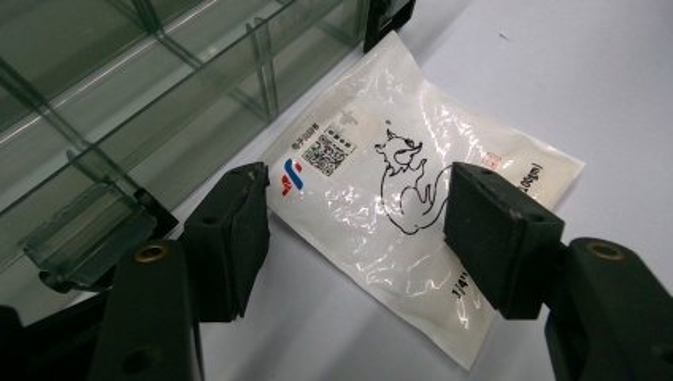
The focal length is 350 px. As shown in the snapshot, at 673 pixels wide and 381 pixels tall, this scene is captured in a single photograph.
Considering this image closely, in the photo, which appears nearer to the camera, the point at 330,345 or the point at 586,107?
the point at 330,345

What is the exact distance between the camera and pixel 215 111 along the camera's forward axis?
0.090 metres

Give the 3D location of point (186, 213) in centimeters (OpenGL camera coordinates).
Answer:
(-4.6, -0.7, -10.6)

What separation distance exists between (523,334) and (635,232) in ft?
0.183

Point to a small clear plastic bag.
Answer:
[397,215]

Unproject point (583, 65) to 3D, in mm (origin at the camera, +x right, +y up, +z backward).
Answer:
(104, 53, -144)

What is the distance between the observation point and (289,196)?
0.105m

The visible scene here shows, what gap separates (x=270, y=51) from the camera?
0.093m

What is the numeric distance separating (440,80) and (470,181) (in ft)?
0.226

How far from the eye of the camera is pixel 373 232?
103 millimetres

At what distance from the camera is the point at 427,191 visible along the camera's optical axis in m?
0.108

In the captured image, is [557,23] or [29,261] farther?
[557,23]

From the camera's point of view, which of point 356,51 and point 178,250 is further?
point 356,51

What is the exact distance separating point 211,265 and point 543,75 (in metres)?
0.145

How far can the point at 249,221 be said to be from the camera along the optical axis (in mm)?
78

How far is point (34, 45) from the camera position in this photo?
10.4 cm

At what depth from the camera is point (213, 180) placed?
0.111 metres

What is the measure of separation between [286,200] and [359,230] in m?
0.024
